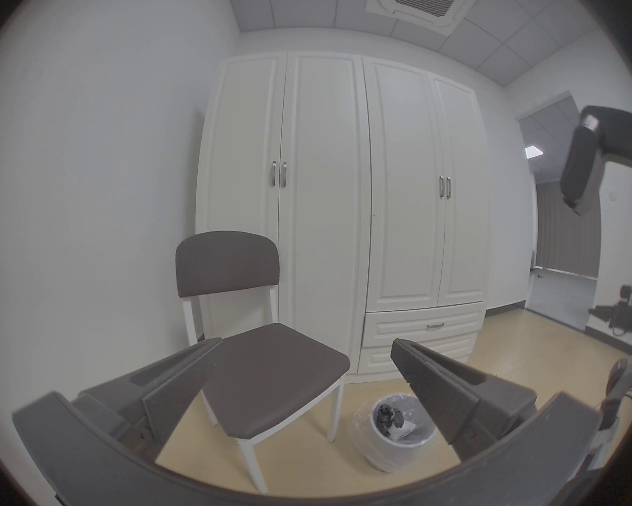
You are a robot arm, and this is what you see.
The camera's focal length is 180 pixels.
Tell me how far into the scene the surface at <154, 250> sits, measured from the camera. [centimetres]
=> 71.3 centimeters.
Tell me how far into the scene the surface at <146, 166> sits, measured from the camera. [centimetres]
=> 60.4 centimeters.
Tell me how far into the scene the surface at <338, 123> sits, measured from the camera. [centimetres]
=> 72.7 centimeters.
Tell me how far into the scene the surface at <410, 176> sits, measured from the camera. [centimetres]
=> 77.1 centimeters.
Tell me how far into the scene the surface at <301, 206> sits, measured from the camera. [centimetres]
=> 76.3 centimeters.
